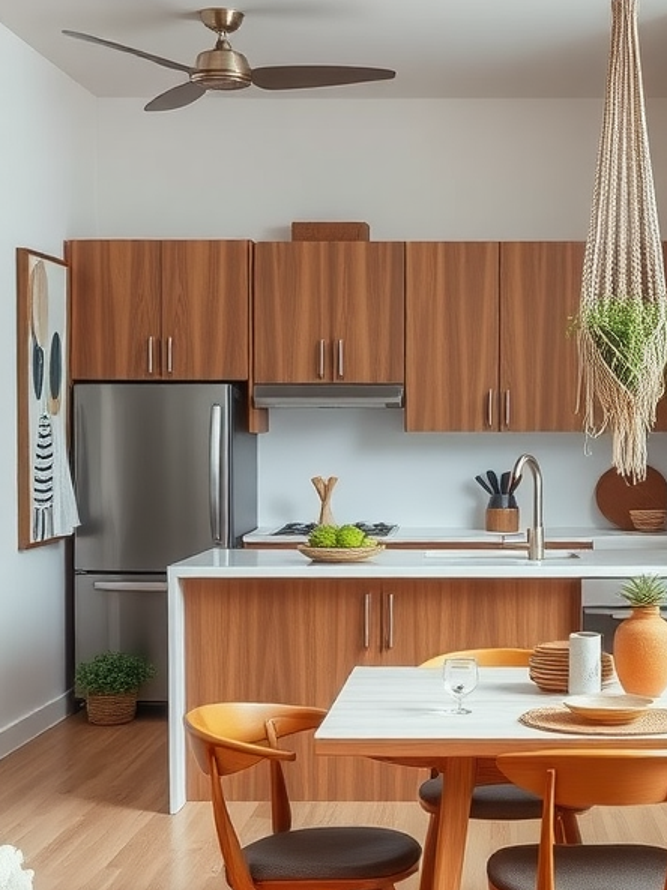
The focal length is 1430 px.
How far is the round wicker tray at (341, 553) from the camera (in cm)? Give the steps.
Edge pixels: (298, 551), (383, 550)
Physical span ≈ 30.6 cm
Span in pixels = √((383 − 298)² + (551 − 550)²) = 85 px
Depth = focal length × physical span / span in pixels = 1430 × 30.6 / 85 = 514.8 cm
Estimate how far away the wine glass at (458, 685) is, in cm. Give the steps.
Edge pixels: (459, 657), (459, 713)
Physical span ≈ 12.3 cm
Span in pixels = 713 − 657 = 56 px
Depth = focal length × physical span / span in pixels = 1430 × 12.3 / 56 = 314.1 cm
